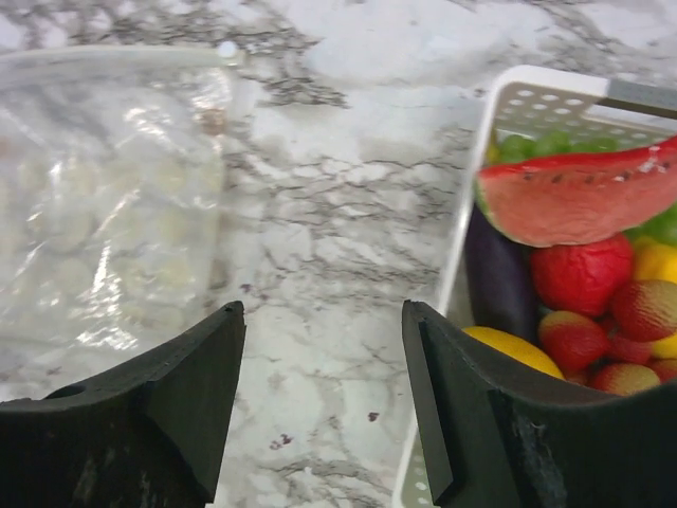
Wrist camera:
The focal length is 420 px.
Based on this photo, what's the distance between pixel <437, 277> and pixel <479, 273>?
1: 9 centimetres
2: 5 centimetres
2

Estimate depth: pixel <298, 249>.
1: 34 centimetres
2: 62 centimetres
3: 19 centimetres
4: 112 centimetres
1

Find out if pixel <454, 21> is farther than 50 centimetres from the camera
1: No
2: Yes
1

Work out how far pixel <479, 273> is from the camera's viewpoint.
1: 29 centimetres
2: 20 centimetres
1

